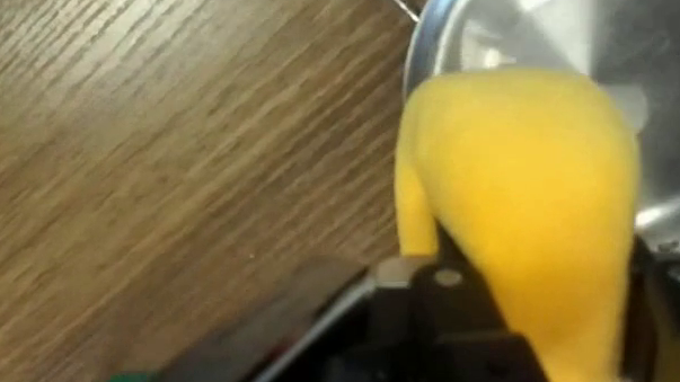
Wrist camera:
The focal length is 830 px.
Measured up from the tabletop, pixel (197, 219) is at 0 mm.
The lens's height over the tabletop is 232 mm.
